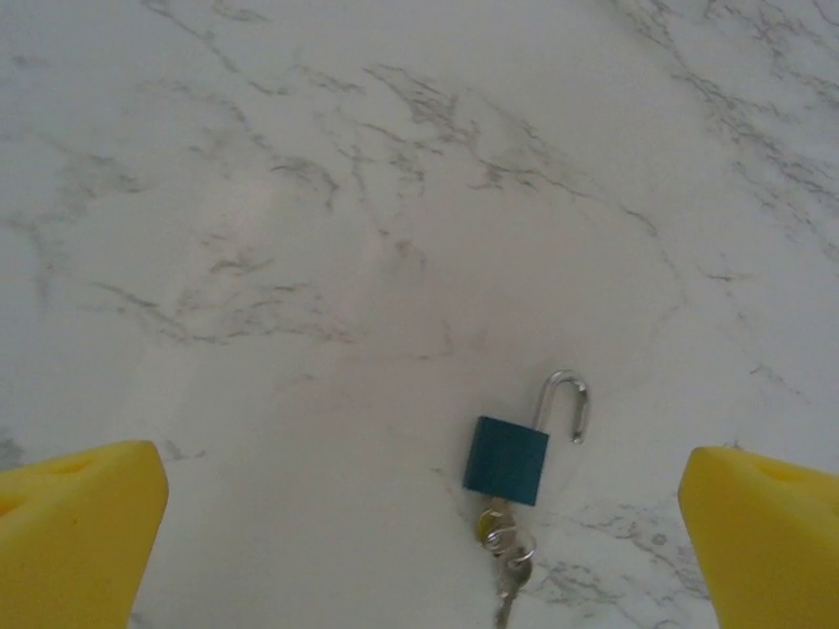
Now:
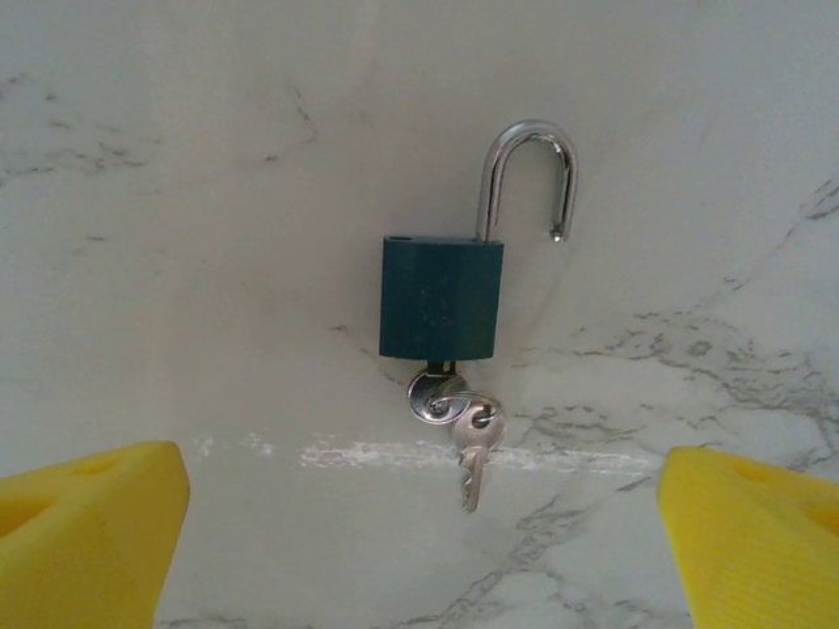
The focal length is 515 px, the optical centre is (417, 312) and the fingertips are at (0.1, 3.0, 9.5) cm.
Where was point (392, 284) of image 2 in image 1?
[482, 443]
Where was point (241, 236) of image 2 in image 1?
[395, 397]
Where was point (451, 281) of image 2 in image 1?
[516, 447]
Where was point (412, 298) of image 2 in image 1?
[490, 453]
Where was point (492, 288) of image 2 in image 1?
[539, 459]
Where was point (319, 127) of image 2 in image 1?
[455, 348]
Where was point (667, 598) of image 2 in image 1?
out of view
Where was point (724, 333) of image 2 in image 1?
[675, 531]
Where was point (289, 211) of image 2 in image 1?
[426, 389]
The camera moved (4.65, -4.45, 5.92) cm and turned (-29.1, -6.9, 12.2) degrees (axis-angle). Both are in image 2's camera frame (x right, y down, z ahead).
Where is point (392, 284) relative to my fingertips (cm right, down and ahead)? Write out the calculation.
In image 1: (482, 443)
Lens distortion: small
With the camera's turn undone = (482, 443) rotated by (29.1, 6.9, -12.2) degrees = (547, 153)
Shift in x = 547 − 392 = 155 px
Pixels from centre = 547 − 417 = 130 px
Depth = (focal length × move right − pixels from centre × move ahead) ÷ shift = (515 × 4.65 − 130 × 5.92) ÷ 155 = (2394.75 − 769.6) ÷ 155 = 1625.15 ÷ 155 = 10.5 cm
Right of the camera = (x − centre x) × depth ÷ focal length = (392 − 417) × 10.5 ÷ 515 = -0.5 cm
Down from the camera = (y − centre y) × depth ÷ focal length = (284 − 312) × 10.5 ÷ 515 = -0.6 cm
From the fingertips = (right, down, depth) − fingertips = (-0.5, -0.6, 10.5) − (0.1, 3.0, 9.5) = (-0.6, -3.6, 1.0) cm
Is that point where the fingertips would close? no
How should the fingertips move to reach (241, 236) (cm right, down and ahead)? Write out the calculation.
In image 1: (395, 397)
Lens distortion: small
With the camera's turn undone = (395, 397) rotated by (29.1, 6.9, -12.2) degrees = (449, 125)
Shift in x = 449 − 241 = 208 px
Pixels from centre = 449 − 417 = 32 px
Depth = (focal length × move right − pixels from centre × move ahead) ÷ shift = (515 × 4.65 − 32 × 5.92) ÷ 208 = (2394.75 − 189.44) ÷ 208 = 2205.31 ÷ 208 = 10.6 cm
Right of the camera = (x − centre x) × depth ÷ focal length = (241 − 417) × 10.6 ÷ 515 = -3.6 cm
Down from the camera = (y − centre y) × depth ÷ focal length = (236 − 312) × 10.6 ÷ 515 = -1.6 cm
From the fingertips = (right, down, depth) − fingertips = (-3.6, -1.6, 10.6) − (0.1, 3.0, 9.5) = (-3.7, -4.6, 1.1) cm
Is that point where the fingertips would close? no
